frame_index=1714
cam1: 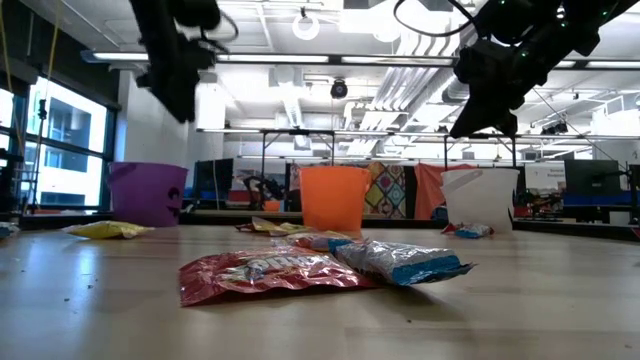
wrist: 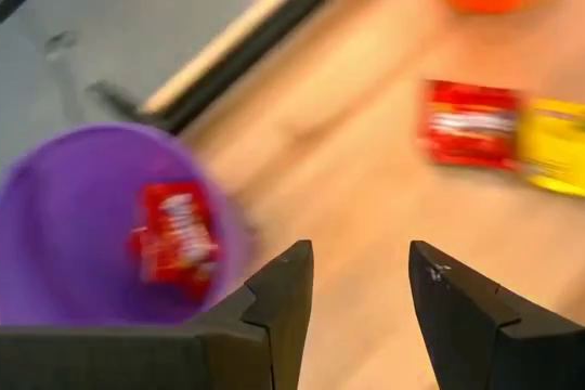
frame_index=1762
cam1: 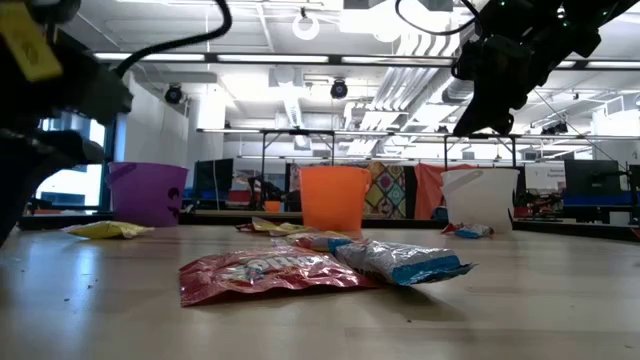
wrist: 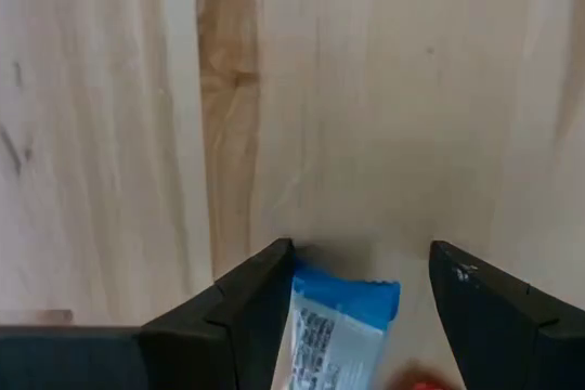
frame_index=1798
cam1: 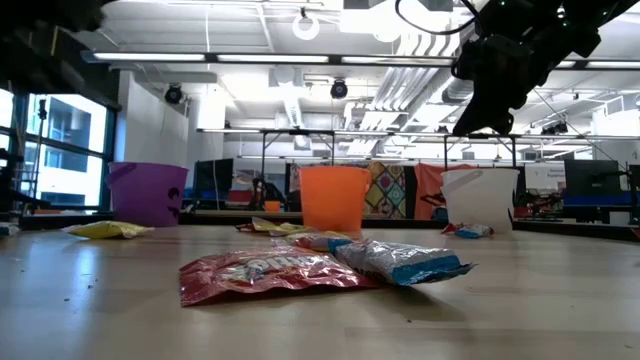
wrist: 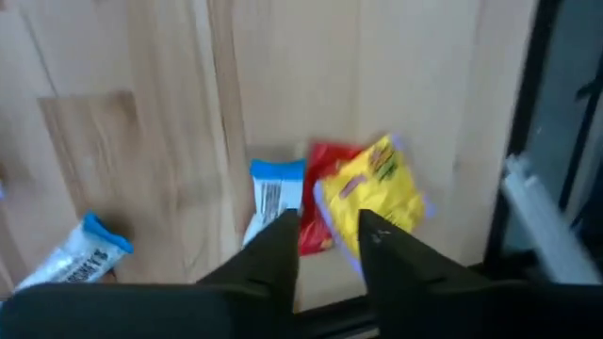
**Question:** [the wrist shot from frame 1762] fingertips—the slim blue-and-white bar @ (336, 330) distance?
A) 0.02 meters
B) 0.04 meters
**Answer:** A

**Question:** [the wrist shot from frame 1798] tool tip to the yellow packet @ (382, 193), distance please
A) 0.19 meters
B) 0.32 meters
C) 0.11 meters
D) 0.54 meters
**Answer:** C

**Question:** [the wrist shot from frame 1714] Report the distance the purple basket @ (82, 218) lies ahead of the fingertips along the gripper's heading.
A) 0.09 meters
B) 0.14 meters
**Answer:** B

